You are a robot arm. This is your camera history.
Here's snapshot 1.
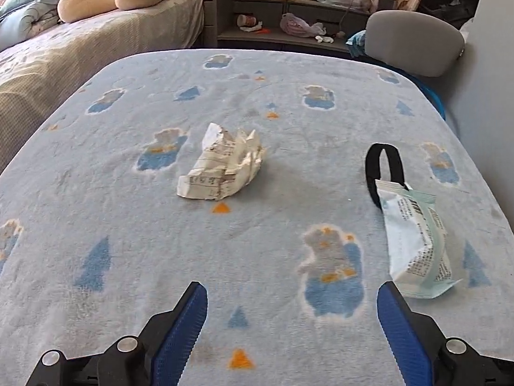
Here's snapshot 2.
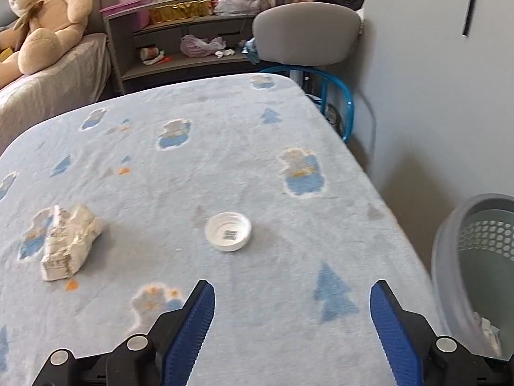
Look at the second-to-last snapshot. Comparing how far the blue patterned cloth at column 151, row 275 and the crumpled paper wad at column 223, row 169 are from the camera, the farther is the crumpled paper wad.
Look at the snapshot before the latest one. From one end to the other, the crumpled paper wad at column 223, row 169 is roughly 3.0 inches.
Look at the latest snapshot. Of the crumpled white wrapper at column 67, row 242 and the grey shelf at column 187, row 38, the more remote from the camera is the grey shelf.
